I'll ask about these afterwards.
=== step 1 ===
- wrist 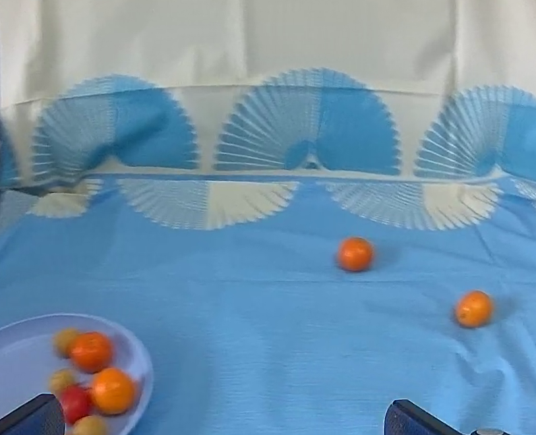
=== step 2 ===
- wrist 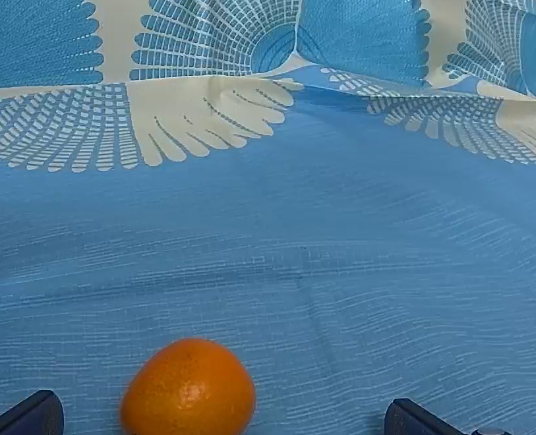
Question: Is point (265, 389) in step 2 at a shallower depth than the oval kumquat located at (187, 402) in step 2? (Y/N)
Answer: N

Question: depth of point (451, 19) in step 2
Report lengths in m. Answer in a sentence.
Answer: The depth is 0.423 m.

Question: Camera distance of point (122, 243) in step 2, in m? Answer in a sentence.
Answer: I'd estimate 0.202 m.

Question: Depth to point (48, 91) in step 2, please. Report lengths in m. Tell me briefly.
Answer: 0.344 m from the camera.

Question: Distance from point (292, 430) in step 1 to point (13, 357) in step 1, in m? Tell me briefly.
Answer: 0.263 m

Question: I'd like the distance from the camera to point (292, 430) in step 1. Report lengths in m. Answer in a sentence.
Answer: That's 0.346 m.

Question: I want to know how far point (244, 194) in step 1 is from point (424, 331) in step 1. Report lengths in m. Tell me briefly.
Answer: Estimated: 0.328 m.

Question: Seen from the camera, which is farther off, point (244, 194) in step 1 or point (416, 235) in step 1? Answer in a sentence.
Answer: Point (244, 194) in step 1 is further.

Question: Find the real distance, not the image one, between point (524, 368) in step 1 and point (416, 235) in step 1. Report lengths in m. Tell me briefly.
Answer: Somewhere around 0.234 m.

